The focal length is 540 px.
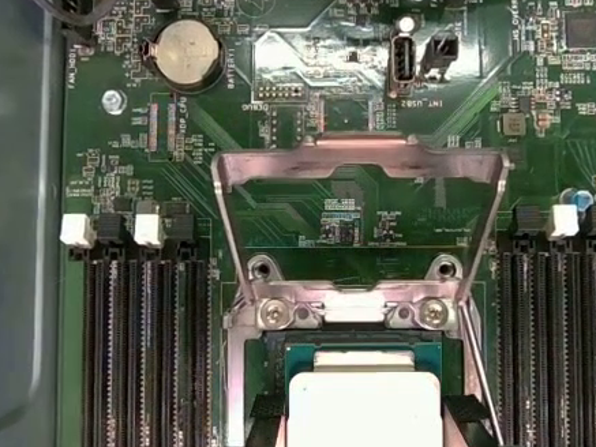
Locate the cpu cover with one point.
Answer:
(360, 153)

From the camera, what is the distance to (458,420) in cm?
13.1

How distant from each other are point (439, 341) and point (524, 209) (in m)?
0.04

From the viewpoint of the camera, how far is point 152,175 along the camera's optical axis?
0.557 feet

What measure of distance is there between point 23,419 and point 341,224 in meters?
0.11

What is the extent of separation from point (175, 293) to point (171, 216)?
2.4cm

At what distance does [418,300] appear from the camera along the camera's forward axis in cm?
15.6

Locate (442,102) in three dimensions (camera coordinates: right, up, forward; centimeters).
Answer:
(4.5, 3.7, 16.3)

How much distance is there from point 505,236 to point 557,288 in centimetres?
2.1

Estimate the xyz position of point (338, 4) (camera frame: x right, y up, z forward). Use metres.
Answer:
(0.013, 0.069, 0.166)

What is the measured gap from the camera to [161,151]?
17.0 cm

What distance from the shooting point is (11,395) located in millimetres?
153

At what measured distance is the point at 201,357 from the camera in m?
0.17

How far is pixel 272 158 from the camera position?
0.367 ft

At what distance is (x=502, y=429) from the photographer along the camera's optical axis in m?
0.16
